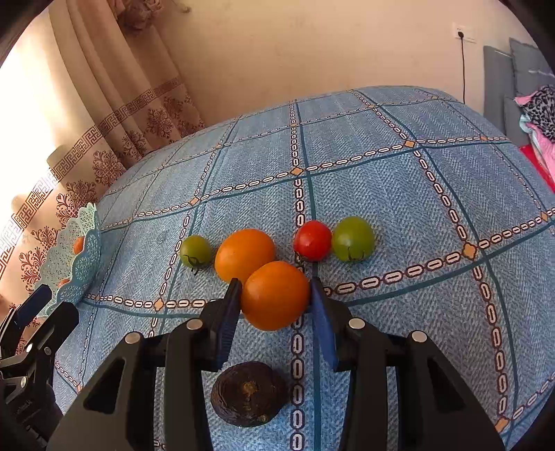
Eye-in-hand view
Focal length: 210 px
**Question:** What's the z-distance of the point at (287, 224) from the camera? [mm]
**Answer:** 174 mm.

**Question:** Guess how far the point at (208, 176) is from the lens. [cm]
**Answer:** 26.7 cm.

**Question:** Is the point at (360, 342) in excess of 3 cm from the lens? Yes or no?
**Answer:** Yes.

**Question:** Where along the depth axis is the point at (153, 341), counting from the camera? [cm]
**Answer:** 6.6 cm.

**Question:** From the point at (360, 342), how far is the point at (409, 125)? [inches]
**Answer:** 9.8 in.

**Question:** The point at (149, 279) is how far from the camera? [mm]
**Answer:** 186 mm.

